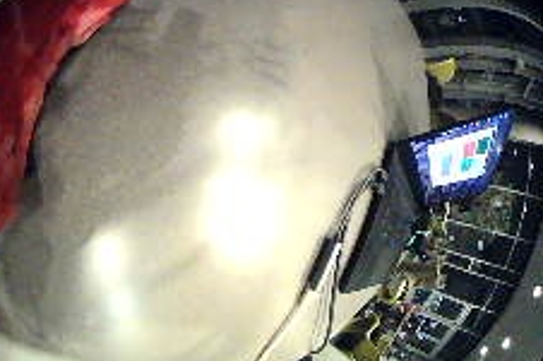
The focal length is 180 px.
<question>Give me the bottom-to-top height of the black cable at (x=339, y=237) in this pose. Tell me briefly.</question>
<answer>Its top is 2.3 cm up.</answer>
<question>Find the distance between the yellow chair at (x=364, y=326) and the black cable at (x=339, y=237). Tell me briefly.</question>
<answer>My estimate is 273.6 cm.</answer>
